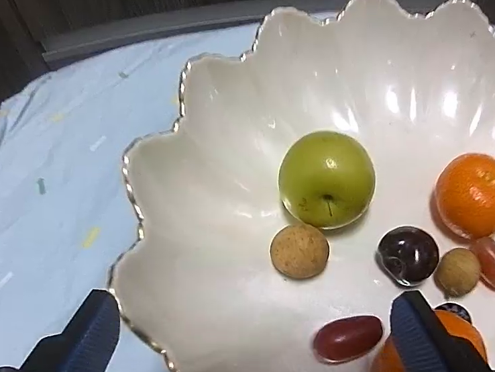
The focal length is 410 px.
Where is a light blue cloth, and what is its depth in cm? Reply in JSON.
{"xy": [41, 222], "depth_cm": 24.2}
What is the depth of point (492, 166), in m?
0.186
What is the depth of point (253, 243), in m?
0.213
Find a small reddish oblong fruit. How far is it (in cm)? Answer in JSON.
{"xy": [343, 340], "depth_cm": 17.1}
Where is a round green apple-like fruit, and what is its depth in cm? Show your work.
Position in the image: (324, 174)
Edges: (311, 224), (343, 133)
Span in pixels = sqrt((343 - 311)^2 + (224 - 133)^2) = 96 px
True span ≈ 4.6 cm
Depth = focal length * true span / span in pixels = 410 * 4.6 / 96 = 19.6 cm
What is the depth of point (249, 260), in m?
0.208
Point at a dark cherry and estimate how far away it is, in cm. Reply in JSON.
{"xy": [406, 252], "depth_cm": 18.2}
